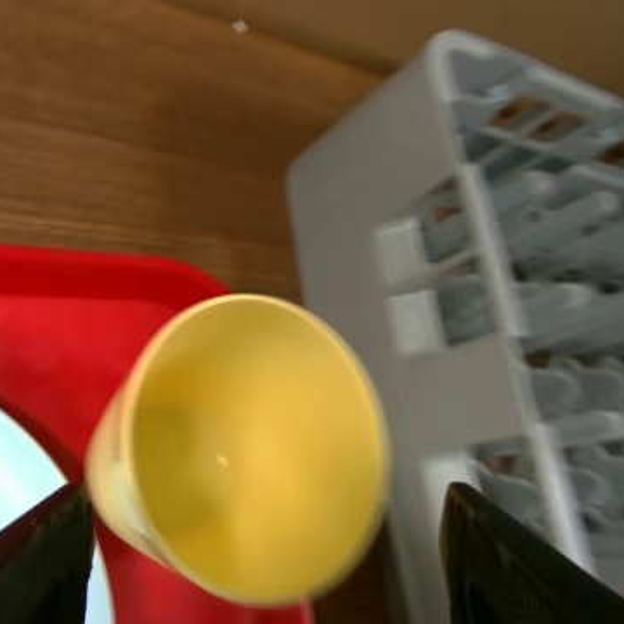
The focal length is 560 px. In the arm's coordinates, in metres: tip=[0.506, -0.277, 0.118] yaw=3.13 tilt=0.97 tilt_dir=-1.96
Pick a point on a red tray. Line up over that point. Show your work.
Red tray: pixel (32, 321)
Spot straight below the gripper: (102, 535)
Gap right in the image ≈ -0.035 m
Gap up in the image ≈ 0.072 m
Image right, in the arm's axes = (cos(yaw), sin(yaw)) = (cos(3.13), sin(3.13)) = (-1.000, 0.012)
Image up, in the arm's axes = (-sin(yaw), cos(yaw)) = (-0.012, -1.000)
Move = gap right × image right + gap up × image up = -0.035 × (-1.000, 0.012) + 0.072 × (-0.012, -1.000) = (0.034, -0.072) m
New position = tip + move = (0.506, -0.277) + (0.034, -0.072) = (0.540, -0.349) m
Length of the move = √(0.034² + (-0.072)²) = 0.080 m
Lined up before the move (within 0.02 m)? 0.080 ≥ 0.02, so no
